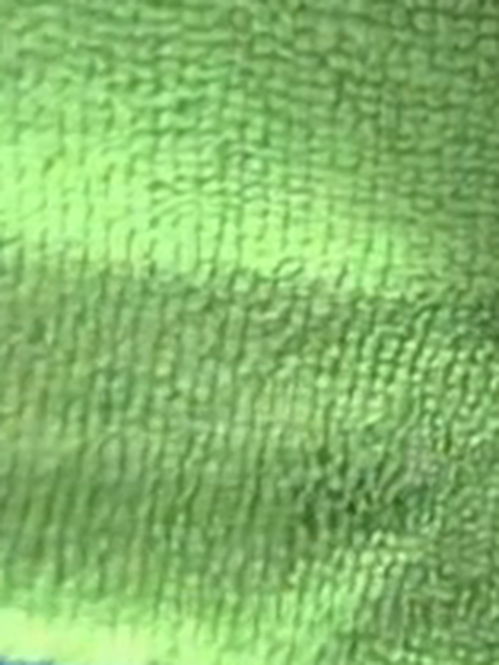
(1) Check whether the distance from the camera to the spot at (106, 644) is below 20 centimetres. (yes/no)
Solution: Yes
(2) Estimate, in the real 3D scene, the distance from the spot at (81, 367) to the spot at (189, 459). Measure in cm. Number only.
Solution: 1.5
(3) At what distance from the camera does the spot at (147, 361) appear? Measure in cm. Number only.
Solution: 11.0
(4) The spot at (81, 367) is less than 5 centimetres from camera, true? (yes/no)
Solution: No
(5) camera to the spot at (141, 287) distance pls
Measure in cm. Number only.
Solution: 11.0
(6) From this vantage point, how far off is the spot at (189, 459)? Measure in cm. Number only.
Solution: 10.9
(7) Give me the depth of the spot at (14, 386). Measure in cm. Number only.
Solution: 11.1
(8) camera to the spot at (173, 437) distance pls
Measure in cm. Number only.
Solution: 10.9
